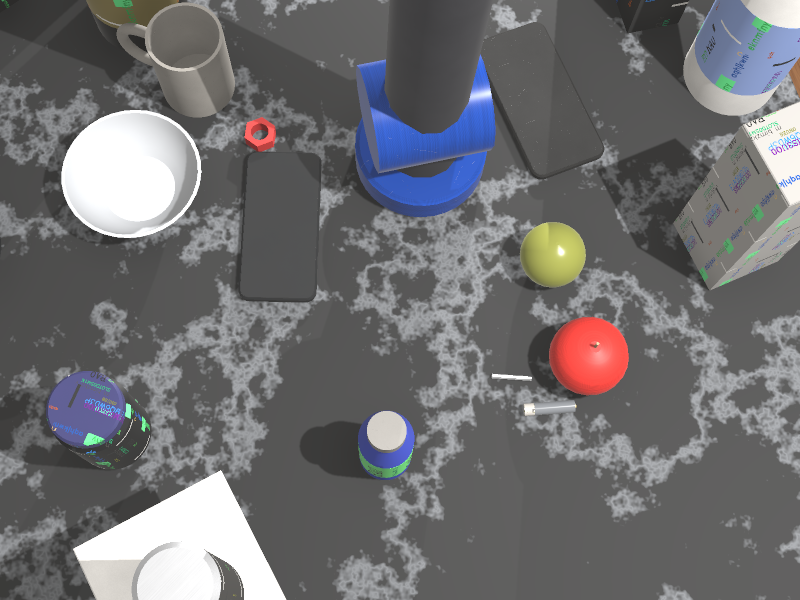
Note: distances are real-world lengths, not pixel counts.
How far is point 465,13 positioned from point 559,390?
380 millimetres

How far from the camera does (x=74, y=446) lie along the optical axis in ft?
2.772

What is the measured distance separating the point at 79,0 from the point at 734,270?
656 mm

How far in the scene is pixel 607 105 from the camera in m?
1.049

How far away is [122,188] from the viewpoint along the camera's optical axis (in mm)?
1009

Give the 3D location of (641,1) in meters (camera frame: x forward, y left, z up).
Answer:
(1.018, -0.219, 0.271)

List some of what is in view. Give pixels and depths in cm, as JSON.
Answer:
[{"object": "box", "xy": [747, 201], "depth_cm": 86.3}, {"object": "mug", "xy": [185, 47], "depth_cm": 103.6}]

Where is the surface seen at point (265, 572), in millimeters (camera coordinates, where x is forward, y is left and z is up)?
(797, 96, -194)

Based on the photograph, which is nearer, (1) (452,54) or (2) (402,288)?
(1) (452,54)

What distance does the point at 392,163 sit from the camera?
913 millimetres

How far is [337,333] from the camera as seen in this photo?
0.978 metres

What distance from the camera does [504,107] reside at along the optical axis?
1037 millimetres

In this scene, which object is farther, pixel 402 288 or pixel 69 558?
pixel 402 288

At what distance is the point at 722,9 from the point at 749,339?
284mm

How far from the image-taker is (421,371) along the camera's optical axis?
3.181 feet

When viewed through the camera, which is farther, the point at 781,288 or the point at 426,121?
the point at 781,288

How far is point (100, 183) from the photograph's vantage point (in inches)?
39.67

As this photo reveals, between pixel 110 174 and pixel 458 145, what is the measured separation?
325 millimetres
